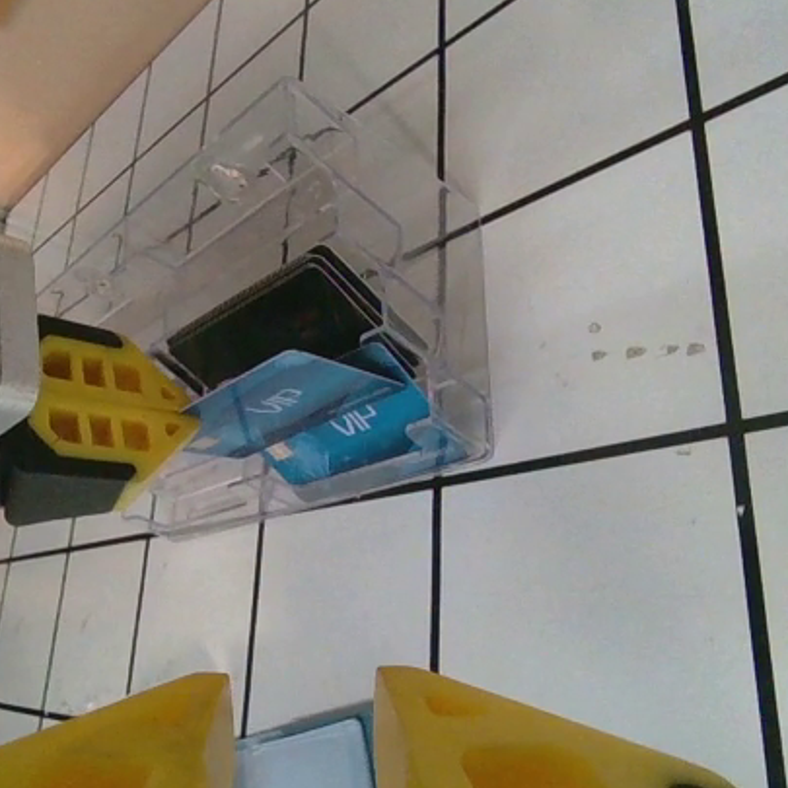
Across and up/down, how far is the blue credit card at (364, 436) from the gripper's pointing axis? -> 26 mm to the right and 54 mm down
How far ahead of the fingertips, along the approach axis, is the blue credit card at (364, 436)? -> 178 mm
